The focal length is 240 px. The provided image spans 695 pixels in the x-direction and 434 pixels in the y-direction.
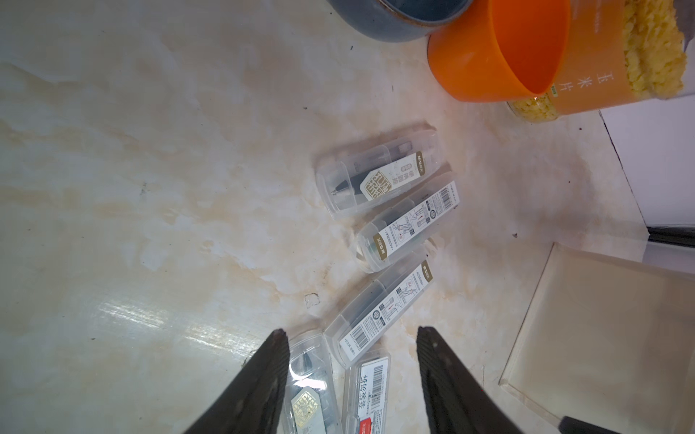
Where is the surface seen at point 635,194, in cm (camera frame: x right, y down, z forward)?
(70.1, -3.1, 59.6)

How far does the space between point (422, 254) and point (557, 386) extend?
0.943ft

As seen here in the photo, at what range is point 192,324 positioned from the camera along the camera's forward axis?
16.9cm

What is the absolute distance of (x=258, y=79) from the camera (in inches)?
6.88

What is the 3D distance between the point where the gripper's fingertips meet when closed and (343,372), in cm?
16.7

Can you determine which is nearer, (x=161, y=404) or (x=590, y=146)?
(x=161, y=404)

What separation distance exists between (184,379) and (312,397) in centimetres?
9.7

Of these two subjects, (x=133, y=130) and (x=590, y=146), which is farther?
(x=590, y=146)

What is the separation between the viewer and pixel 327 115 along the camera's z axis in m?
0.201

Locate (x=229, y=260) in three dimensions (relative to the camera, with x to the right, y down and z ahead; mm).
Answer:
(-88, 35, 176)

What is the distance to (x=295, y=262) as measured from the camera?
19.9 cm

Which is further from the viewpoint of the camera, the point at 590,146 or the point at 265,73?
the point at 590,146

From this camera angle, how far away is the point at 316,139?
0.652 feet

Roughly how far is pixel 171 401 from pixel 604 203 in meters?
0.720

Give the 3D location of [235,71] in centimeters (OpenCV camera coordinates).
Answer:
(-7.9, -8.8, 16.7)

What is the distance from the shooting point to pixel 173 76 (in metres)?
0.152

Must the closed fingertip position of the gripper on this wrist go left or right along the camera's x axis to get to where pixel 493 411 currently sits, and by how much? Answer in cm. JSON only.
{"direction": "right", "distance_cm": 3.5}

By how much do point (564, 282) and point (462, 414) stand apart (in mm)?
434

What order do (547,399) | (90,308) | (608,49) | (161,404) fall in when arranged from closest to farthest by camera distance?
(90,308) → (161,404) → (608,49) → (547,399)

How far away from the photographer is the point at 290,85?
18.5cm

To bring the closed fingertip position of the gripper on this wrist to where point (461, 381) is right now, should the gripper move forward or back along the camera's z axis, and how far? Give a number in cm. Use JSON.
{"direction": "back", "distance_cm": 2.7}

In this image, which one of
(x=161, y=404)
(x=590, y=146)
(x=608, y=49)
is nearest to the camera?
(x=161, y=404)

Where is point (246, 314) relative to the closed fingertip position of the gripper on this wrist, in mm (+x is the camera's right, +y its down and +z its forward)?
(-79, 25, 90)

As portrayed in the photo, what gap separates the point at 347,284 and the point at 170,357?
0.137 m

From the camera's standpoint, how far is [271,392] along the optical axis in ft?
0.266

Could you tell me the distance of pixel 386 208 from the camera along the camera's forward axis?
23.2 centimetres

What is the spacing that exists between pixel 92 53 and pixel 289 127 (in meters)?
0.112
